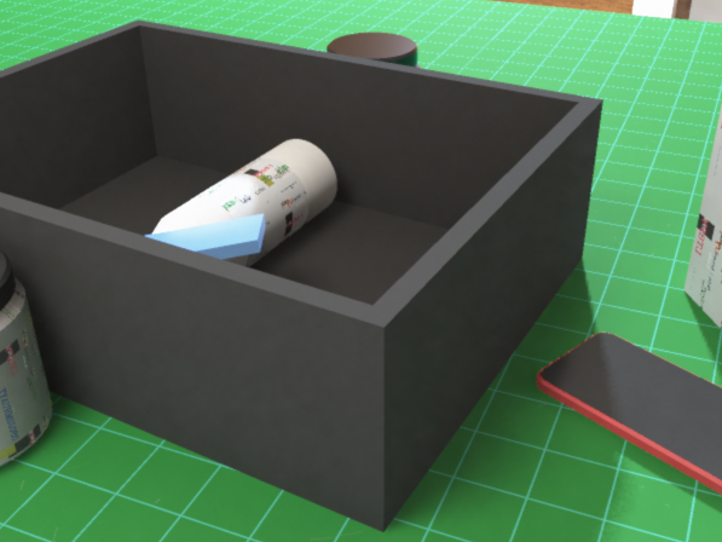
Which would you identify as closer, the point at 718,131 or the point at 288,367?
the point at 288,367

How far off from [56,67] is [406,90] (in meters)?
0.267

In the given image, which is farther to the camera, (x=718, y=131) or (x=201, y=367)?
(x=718, y=131)

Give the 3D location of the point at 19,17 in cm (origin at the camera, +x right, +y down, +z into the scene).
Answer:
(-45.3, -33.6, 121.9)

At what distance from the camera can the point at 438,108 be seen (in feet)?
2.139

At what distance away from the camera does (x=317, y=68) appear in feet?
2.260

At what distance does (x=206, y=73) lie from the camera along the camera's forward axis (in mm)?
746

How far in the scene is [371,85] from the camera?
671 mm

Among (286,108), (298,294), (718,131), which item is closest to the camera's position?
(298,294)

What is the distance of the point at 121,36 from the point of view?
2.443 feet

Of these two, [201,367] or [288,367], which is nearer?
[288,367]

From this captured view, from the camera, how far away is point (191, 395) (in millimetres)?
468

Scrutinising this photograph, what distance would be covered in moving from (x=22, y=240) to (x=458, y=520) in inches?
10.50

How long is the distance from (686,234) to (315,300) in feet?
1.308

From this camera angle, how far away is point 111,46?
738 mm

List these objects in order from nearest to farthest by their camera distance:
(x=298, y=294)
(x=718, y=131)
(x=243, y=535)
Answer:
(x=298, y=294), (x=243, y=535), (x=718, y=131)

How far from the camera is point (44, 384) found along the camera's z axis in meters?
0.498

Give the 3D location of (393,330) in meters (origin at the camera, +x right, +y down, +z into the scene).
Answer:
(0.014, 0.025, 0.389)

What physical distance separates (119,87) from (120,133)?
0.127 feet

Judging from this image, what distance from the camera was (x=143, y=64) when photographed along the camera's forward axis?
775 millimetres

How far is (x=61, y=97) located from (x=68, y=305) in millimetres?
276

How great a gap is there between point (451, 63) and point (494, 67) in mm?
48

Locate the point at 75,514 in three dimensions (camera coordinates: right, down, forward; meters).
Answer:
(-0.141, 0.121, 0.453)
